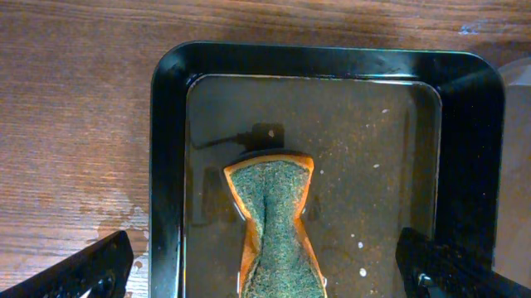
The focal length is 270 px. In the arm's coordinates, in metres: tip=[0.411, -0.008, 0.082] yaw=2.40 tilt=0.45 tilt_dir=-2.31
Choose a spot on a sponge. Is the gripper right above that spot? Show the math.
Sponge: at (268, 179)
Where the gripper would land: (265, 208)
Gap right in the image ≈ 0.002 m
Gap up in the image ≈ 0.017 m
Image right, in the arm's axes = (cos(yaw), sin(yaw)) = (cos(2.40), sin(2.40)) = (-0.737, 0.675)
Image up, in the arm's axes = (-sin(yaw), cos(yaw)) = (-0.675, -0.737)
Move = gap right * image right + gap up * image up = 0.002 * (-0.737, 0.675) + 0.017 * (-0.675, -0.737) = (-0.013, -0.011) m
New position = tip + move = (0.411, -0.008) + (-0.013, -0.011) = (0.398, -0.019) m
Length of the move = sqrt((-0.013)^2 + (-0.011)^2) = 0.017 m
Lined up (within 0.02 m)? 0.017 < 0.02, so yes
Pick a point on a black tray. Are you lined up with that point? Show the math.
Black tray: at (460, 75)
Where the gripper would land: (265, 208)
Gap right in the image ≈ 0.115 m
Gap up in the image ≈ 0.078 m
Image right, in the arm's axes = (cos(yaw), sin(yaw)) = (cos(2.40), sin(2.40)) = (-0.737, 0.675)
Image up, in the arm's axes = (-sin(yaw), cos(yaw)) = (-0.675, -0.737)
Move = gap right * image right + gap up * image up = 0.115 * (-0.737, 0.675) + 0.078 * (-0.675, -0.737) = (-0.137, 0.020) m
New position = tip + move = (0.411, -0.008) + (-0.137, 0.020) = (0.274, 0.012) m
Length of the move = sqrt((-0.137)^2 + 0.020^2) = 0.138 m
Lined up (within 0.02 m)? 0.138 >= 0.02, so no
